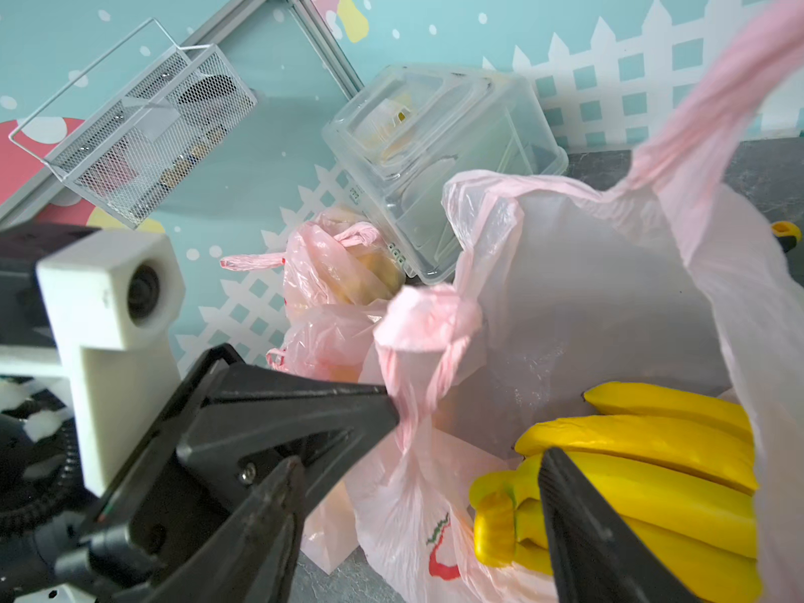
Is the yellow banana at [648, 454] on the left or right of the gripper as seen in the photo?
right

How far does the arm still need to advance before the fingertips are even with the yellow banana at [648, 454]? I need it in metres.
0.080 metres

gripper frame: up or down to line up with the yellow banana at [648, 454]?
down

